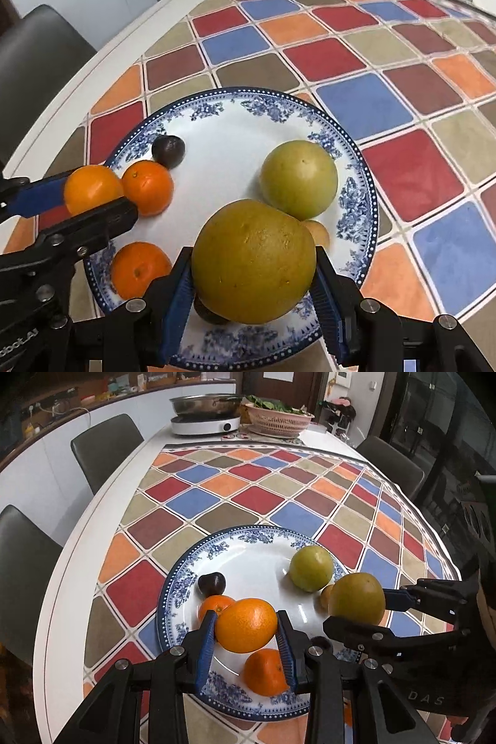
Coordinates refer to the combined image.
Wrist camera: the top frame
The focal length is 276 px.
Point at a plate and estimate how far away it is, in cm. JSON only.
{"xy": [231, 116], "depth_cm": 23.0}
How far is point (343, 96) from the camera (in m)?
0.233
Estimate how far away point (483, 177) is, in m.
0.171
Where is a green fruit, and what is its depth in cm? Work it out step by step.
Location: (299, 180)
Edge pixels: (264, 160), (335, 195)
Span in pixels = √((335 - 264)² + (195 - 160)²) = 79 px
True span ≈ 4.8 cm
Depth = focal length · true span / span in pixels = 276 · 4.8 / 79 = 16.8 cm
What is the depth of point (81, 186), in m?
0.123
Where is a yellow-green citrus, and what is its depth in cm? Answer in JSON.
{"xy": [253, 260], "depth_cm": 8.9}
